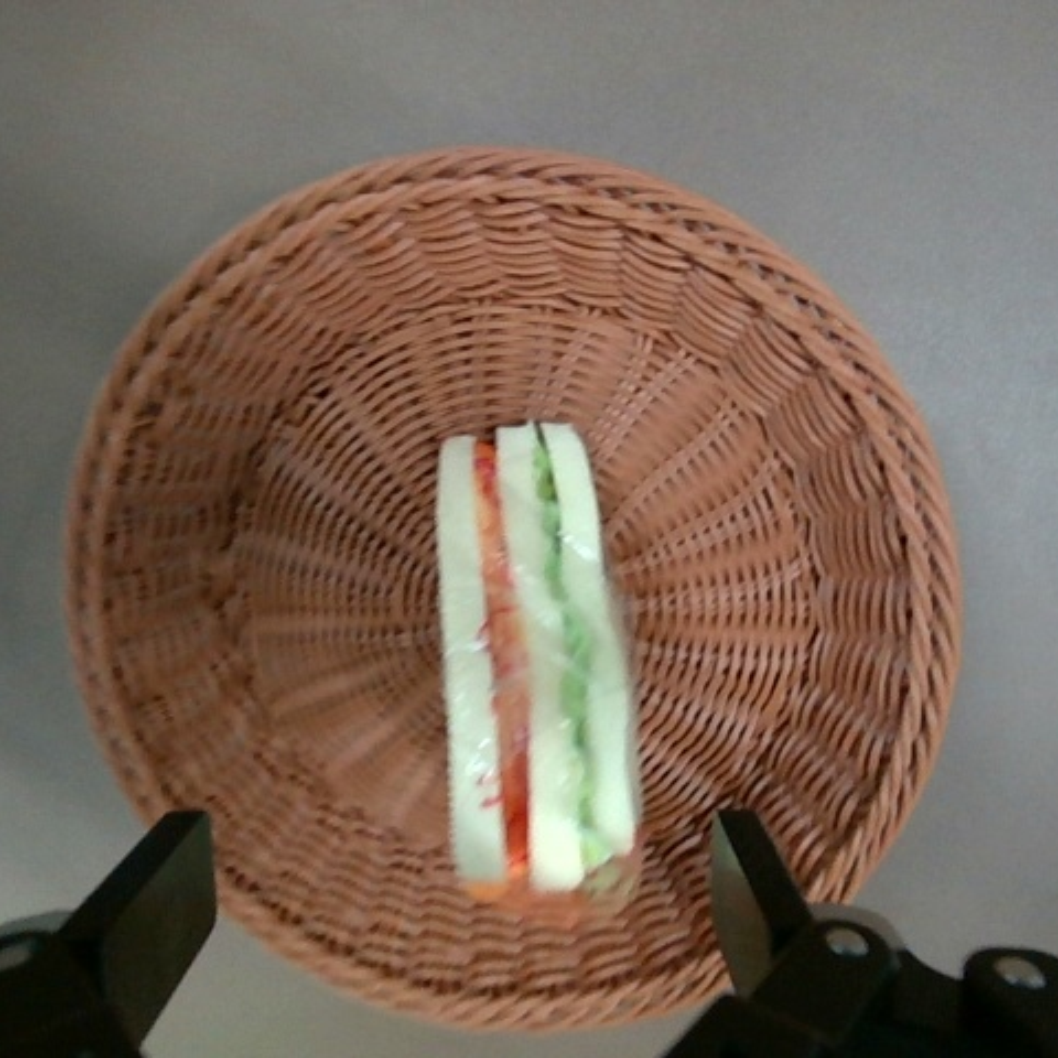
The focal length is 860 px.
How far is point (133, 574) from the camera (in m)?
0.295
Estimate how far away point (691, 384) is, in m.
0.292
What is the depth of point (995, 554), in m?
0.301
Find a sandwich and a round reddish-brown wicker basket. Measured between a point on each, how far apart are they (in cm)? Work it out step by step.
Sandwich: pixel (545, 787), depth ≈ 21.1 cm
Round reddish-brown wicker basket: pixel (408, 303), depth ≈ 29.3 cm
Difference across the image ≈ 15.1 cm
Depth difference = 29.3 - 21.1 = 8.2 cm
Straight-line distance = sqrt(difference across the image^2 + depth difference^2) = sqrt(15.1^2 + 8.2^2) = 17.2 cm
